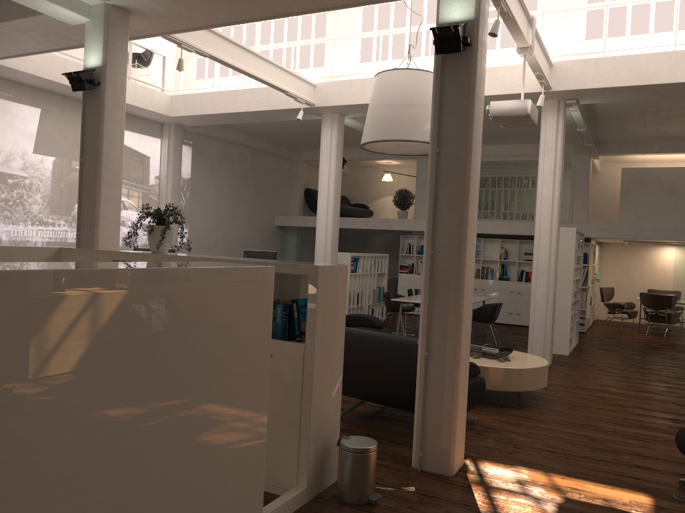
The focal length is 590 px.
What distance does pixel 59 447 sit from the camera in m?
2.68

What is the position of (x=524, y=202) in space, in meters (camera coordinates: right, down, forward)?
(5.43, -1.62, 17.68)

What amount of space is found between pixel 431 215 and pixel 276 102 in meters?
8.35

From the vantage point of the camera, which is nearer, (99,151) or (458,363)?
(458,363)

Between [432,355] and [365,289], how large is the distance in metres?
9.50

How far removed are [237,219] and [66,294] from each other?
16.0 meters

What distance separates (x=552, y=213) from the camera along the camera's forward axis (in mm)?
11111

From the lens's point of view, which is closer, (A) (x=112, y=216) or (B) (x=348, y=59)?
(A) (x=112, y=216)

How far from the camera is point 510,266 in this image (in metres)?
17.6

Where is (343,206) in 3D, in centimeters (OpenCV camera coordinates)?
(4, -179, 2133)

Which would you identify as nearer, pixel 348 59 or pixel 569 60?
pixel 569 60

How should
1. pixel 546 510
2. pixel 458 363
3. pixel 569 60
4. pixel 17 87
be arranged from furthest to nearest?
pixel 17 87 > pixel 569 60 > pixel 458 363 > pixel 546 510

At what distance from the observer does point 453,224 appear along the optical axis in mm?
5457

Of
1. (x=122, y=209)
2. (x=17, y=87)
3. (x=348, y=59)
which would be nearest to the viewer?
(x=17, y=87)

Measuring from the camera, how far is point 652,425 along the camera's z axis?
24.6 feet

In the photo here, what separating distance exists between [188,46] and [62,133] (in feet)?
17.4

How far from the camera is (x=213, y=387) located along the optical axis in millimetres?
3630

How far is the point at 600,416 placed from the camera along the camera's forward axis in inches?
308

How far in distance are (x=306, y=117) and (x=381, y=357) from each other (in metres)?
8.61

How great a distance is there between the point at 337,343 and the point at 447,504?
160cm

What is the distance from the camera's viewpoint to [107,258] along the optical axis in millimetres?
5792

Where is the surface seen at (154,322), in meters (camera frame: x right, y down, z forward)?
(-1.00, 0.35, 3.16)

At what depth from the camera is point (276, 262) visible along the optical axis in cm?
496
